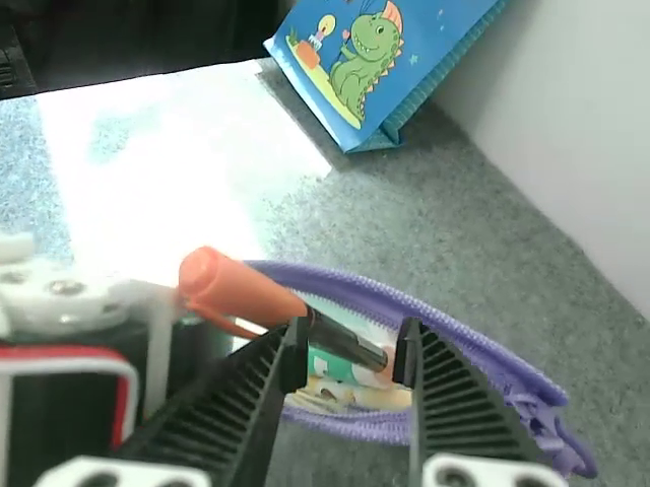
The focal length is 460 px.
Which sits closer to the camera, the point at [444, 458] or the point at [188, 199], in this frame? the point at [444, 458]
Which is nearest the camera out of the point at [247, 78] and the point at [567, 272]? the point at [567, 272]
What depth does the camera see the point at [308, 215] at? 417 millimetres
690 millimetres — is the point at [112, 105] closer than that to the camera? yes
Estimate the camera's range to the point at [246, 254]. 382 millimetres
